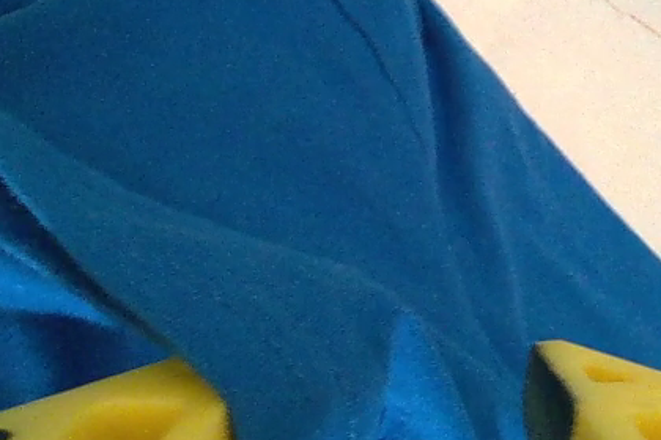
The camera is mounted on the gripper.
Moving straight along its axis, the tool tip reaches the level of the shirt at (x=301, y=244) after 3 in.
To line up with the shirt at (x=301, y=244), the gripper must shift left.
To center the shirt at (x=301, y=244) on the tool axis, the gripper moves 1 in left and 1 in down.
